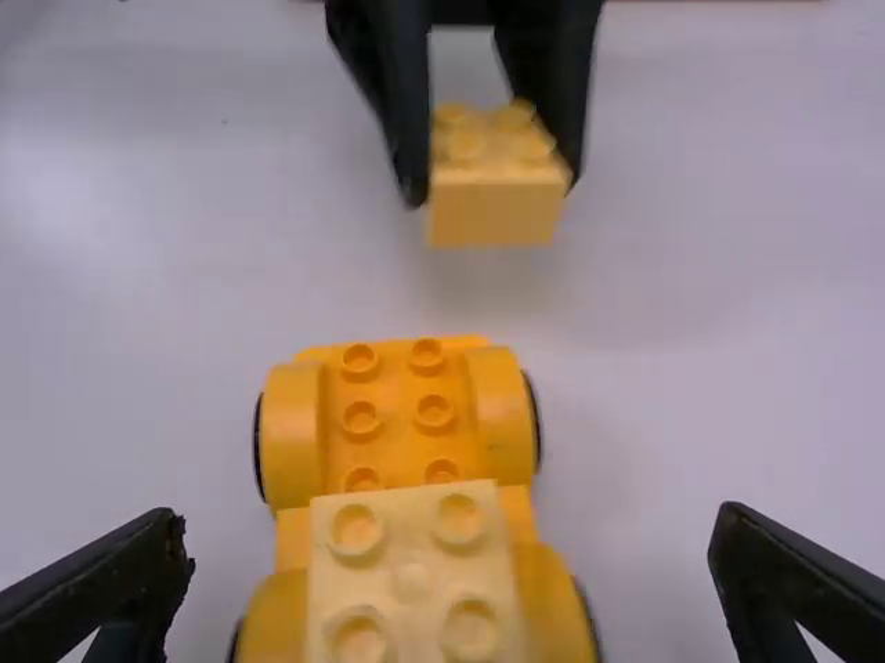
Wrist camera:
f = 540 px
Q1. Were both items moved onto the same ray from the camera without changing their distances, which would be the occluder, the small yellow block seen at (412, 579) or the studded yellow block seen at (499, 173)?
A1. the small yellow block

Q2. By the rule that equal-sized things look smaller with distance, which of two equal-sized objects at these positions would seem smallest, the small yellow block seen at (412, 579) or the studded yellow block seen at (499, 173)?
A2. the studded yellow block

